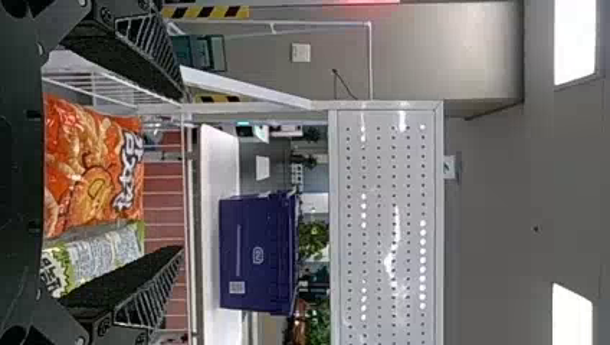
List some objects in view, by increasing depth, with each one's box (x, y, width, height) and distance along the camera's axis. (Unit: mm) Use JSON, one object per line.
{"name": "green white snack bag", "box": [40, 221, 105, 77], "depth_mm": 331}
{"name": "orange snack bag", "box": [45, 95, 99, 142], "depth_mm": 351}
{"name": "white perforated metal panel", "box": [329, 111, 114, 234], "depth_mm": 511}
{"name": "blue plastic crate", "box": [220, 193, 78, 122], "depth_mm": 1377}

